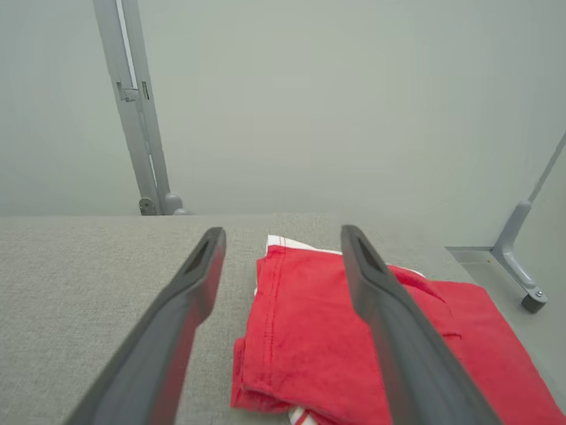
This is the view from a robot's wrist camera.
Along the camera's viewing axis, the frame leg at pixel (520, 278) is 86.1 cm out.
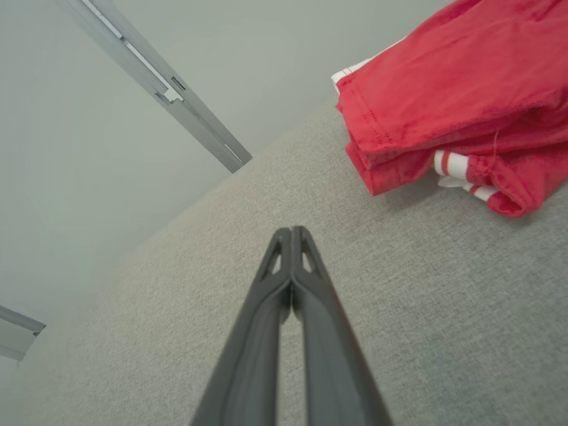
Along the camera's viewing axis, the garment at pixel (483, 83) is 15.7 cm out.
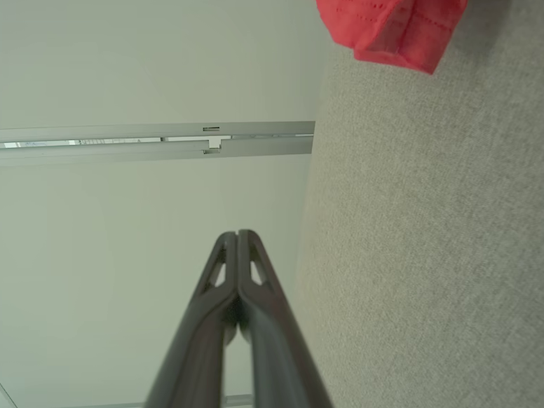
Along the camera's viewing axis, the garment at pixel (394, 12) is 14.3 cm out.
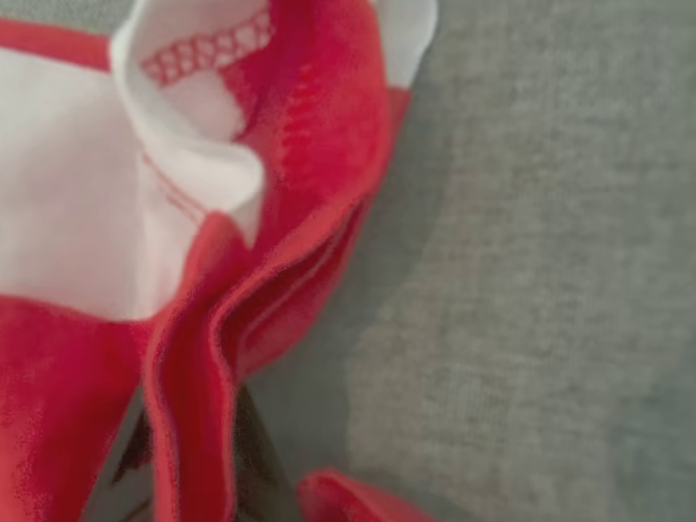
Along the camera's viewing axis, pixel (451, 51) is 11.4 cm out.
